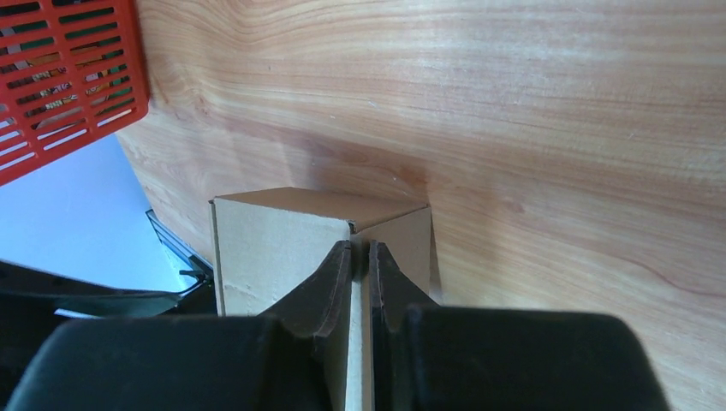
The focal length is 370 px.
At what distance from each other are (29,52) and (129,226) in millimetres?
542

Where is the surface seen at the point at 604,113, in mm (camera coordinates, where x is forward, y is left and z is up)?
(114, -77, 28)

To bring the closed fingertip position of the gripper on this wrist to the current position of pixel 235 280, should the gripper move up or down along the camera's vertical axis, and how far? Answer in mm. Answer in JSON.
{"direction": "down", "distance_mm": 24}

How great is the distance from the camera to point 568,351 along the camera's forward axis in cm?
3.2

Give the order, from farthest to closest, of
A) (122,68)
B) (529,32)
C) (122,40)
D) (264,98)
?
(122,68)
(122,40)
(264,98)
(529,32)

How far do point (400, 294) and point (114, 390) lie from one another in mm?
64

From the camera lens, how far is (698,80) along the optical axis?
9.6 cm

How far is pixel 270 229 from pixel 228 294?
60mm

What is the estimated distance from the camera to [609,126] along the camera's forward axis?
115mm

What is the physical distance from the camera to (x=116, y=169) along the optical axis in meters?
0.697

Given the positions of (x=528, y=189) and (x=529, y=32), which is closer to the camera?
(x=529, y=32)

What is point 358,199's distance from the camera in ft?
0.675

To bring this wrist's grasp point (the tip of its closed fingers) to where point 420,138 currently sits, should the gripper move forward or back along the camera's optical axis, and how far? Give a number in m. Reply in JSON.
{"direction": "forward", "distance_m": 0.021}

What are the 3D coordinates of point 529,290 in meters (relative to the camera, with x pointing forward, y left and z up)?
(0.168, -0.078, -0.040)

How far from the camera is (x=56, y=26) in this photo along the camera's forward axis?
0.912ft

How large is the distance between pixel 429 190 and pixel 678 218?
3.76 inches

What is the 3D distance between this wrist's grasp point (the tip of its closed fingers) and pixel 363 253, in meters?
0.008

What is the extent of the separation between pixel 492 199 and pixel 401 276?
77mm

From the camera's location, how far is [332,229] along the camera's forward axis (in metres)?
0.153

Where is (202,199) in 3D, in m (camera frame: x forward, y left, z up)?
(0.453, 0.194, 0.005)

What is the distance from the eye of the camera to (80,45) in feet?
1.020

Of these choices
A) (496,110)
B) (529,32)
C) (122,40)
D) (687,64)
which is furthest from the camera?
(122,40)

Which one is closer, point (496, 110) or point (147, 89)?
point (496, 110)

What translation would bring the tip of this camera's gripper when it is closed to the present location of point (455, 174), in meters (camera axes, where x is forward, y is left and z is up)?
(0.017, -0.049, 0.031)

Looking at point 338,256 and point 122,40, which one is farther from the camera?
point 122,40

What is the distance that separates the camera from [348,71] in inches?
7.16

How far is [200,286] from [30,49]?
0.385m
